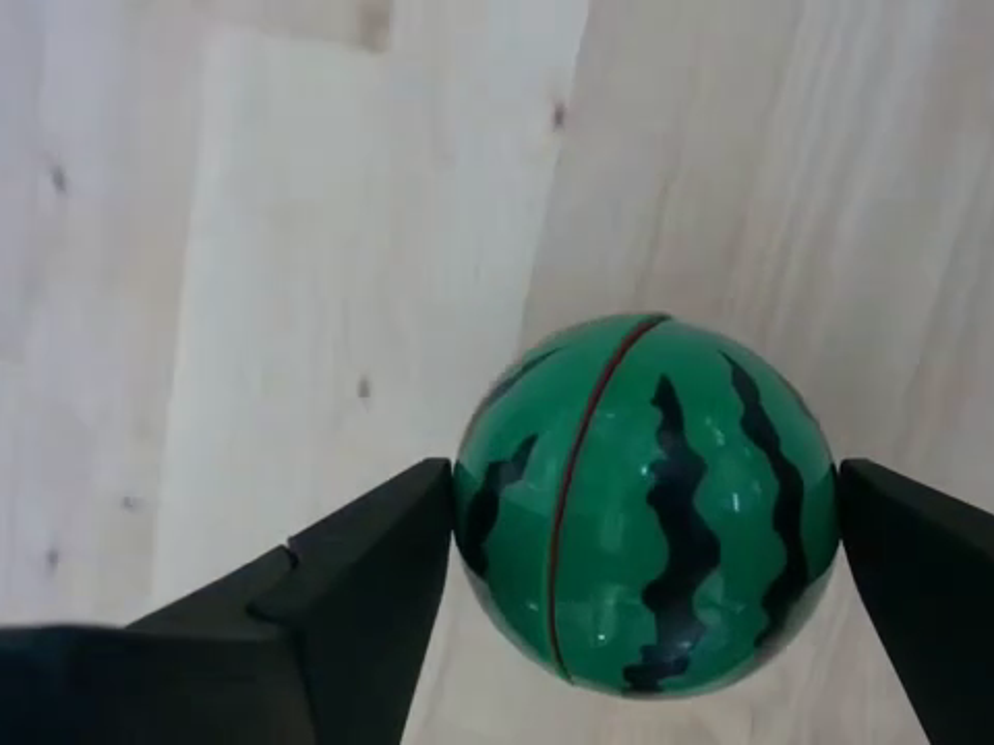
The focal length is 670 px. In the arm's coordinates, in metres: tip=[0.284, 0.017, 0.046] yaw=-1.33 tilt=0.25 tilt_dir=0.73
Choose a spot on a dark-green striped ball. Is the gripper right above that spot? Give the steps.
Dark-green striped ball: at (647, 503)
Spot straight below the gripper: (655, 495)
Gap right in the picture ≈ 0.000 m
Gap up in the picture ≈ 0.005 m
Picture right, in the arm's axes = (cos(yaw), sin(yaw)) = (cos(-1.33), sin(-1.33)) = (0.238, -0.971)
Picture up, in the arm's axes = (-sin(yaw), cos(yaw)) = (0.971, 0.238)
Move = gap right * picture right + gap up * picture up = 0.000 * (0.238, -0.971) + 0.005 * (0.971, 0.238) = (0.005, 0.001) m
Target = tip + move = (0.284, 0.017) + (0.005, 0.001) = (0.289, 0.018) m
Length of the move = sqrt(0.005^2 + 0.001^2) = 0.005 m
Lined up (within 0.02 m)? 0.005 < 0.02, so yes
